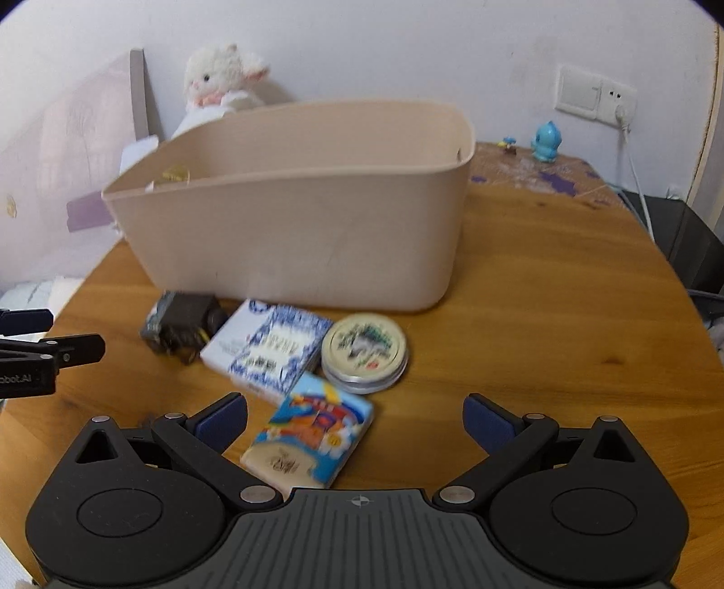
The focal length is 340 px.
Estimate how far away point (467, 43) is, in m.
0.40
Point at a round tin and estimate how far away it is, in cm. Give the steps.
Position in the image: (365, 354)
Edges: (321, 353), (407, 353)
Size in the image = 407 - 321 = 86 px
Actual size ≈ 5.3 cm
Depth = focal length × actual size / size in the image = 340 × 5.3 / 86 = 21.0 cm
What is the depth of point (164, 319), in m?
0.23
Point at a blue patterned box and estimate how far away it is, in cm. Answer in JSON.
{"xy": [283, 348], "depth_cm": 21.2}
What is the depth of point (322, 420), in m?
0.18
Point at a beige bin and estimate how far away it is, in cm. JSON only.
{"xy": [305, 203], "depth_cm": 17.6}
